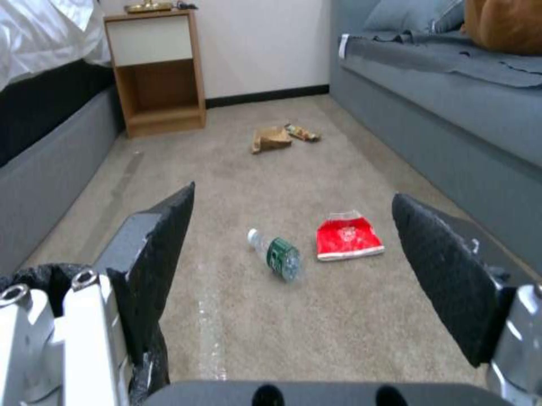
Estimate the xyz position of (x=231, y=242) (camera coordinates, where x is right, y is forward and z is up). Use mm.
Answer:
(-110, 768, -82)

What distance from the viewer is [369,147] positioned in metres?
1.206

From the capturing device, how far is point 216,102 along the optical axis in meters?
1.801

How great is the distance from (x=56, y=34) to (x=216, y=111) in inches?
35.80

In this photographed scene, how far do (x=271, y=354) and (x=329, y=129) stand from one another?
3.444ft

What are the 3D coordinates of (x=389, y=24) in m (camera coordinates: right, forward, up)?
(0.589, 1.379, 0.672)

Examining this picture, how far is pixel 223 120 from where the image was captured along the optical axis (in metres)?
1.585

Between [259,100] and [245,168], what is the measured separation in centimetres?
84.2

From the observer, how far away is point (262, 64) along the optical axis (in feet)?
5.817

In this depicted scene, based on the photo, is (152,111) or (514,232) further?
(152,111)

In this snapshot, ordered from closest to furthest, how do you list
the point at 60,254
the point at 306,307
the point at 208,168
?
the point at 306,307
the point at 60,254
the point at 208,168

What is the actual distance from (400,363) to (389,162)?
728 millimetres

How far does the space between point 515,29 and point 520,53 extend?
6.4 centimetres

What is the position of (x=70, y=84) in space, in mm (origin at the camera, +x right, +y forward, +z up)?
(-816, 1113, 363)

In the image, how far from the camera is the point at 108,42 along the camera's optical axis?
1.297 meters

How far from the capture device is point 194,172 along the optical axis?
1.114 metres

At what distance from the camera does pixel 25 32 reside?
0.786m

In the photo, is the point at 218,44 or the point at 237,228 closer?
the point at 237,228

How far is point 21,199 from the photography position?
74.4 centimetres

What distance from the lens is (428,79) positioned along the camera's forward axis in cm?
84.9

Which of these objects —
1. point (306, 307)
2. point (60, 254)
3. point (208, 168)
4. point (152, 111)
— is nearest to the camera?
point (306, 307)

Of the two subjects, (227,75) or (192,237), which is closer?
(192,237)

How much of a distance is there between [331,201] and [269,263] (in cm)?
33.4
